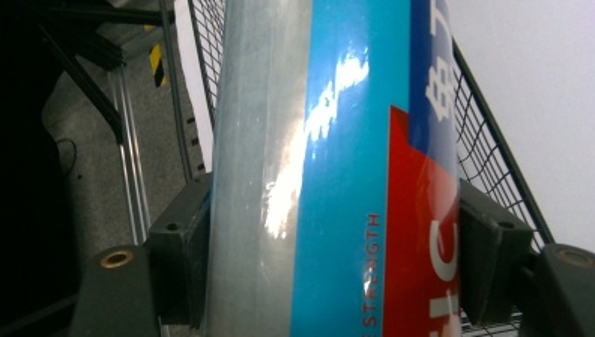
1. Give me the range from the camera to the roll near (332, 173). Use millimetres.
About 61 mm.
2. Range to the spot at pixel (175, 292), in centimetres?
It's 7.3 cm away.
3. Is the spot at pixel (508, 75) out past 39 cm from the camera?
No
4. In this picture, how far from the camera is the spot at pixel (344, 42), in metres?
It's about 0.063 m away.
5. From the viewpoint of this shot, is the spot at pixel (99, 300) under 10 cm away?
Yes
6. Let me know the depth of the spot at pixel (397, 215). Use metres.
I'd say 0.061 m.
